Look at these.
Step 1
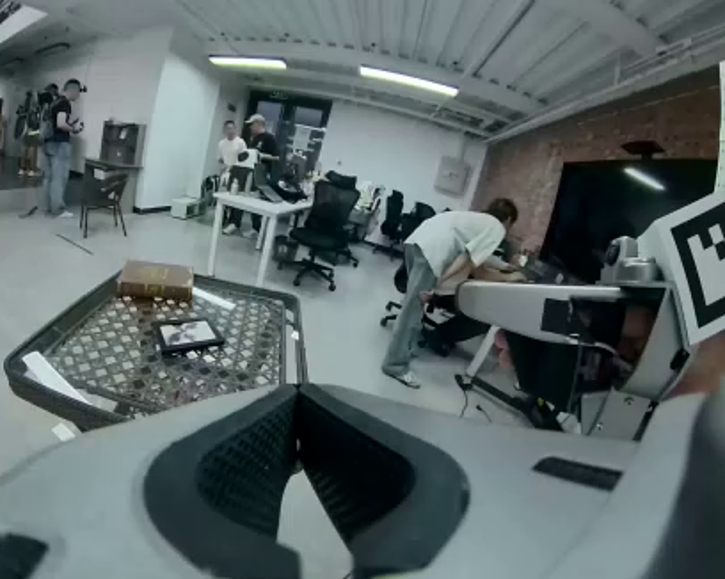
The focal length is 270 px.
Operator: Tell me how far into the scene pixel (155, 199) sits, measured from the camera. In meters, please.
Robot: 3.11 metres.
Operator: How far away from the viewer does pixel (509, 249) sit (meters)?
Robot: 3.27 metres.
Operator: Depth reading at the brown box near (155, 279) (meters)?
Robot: 0.62 metres.
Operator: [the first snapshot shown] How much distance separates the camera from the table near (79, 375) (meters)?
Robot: 0.33 metres.
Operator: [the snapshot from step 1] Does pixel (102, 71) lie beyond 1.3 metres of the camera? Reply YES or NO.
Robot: YES.
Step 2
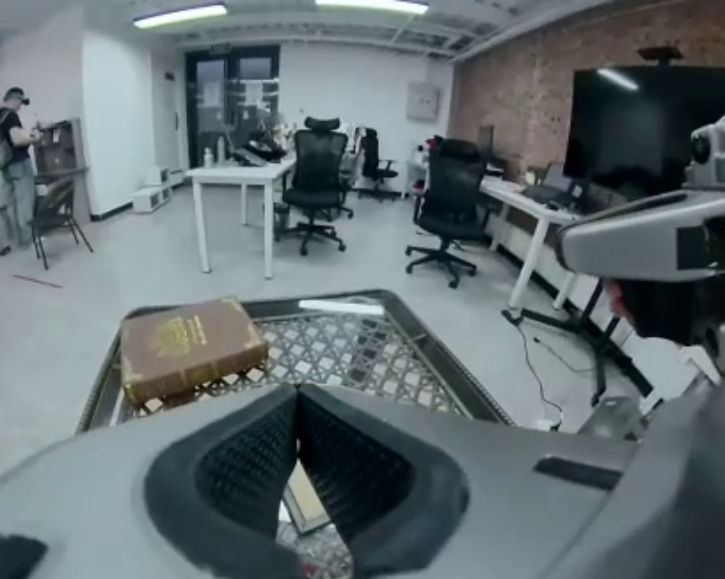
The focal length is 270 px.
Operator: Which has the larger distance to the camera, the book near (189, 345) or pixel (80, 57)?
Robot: Pixel (80, 57).
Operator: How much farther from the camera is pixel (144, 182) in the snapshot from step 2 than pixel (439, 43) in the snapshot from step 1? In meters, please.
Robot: 0.56 metres.
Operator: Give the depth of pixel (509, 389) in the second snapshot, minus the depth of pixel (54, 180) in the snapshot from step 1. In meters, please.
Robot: -0.30 metres.
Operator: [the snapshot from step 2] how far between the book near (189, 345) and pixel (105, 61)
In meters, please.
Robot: 4.07 metres.
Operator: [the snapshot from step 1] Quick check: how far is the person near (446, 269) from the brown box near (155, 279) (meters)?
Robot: 1.59 metres.
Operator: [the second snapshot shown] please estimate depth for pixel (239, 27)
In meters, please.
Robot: 2.81 metres.
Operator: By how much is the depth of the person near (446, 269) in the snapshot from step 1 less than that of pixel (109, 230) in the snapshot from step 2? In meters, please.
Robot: 0.36 metres.
